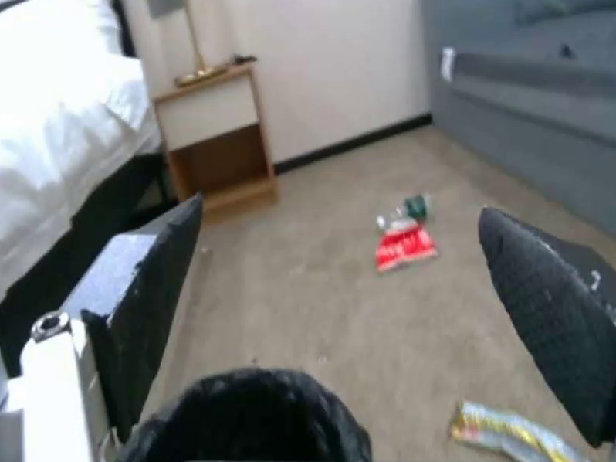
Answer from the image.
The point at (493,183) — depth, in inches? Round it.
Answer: 51
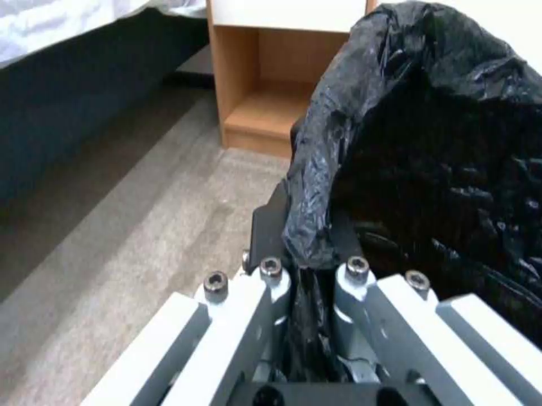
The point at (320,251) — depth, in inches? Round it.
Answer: 4
